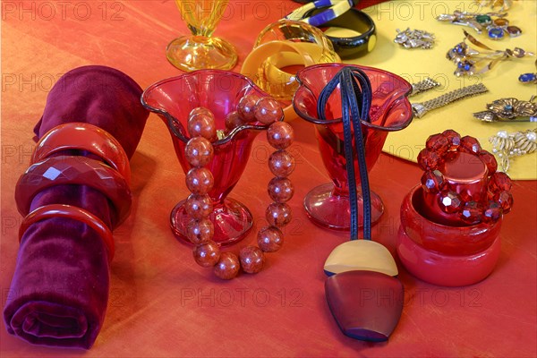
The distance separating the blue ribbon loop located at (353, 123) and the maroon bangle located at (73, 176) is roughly 23.4 centimeters.
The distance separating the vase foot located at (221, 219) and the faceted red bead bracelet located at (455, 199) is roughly 20.9 centimeters.
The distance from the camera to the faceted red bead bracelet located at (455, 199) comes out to 95.5 centimeters.
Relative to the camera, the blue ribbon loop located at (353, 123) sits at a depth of 99.8 centimeters.
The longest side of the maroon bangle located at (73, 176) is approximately 8.9 centimeters.
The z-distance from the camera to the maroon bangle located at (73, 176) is 97.8 centimeters.
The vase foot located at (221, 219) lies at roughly 104.1 centimeters from the camera.
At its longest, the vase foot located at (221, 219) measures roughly 7.2 centimeters.
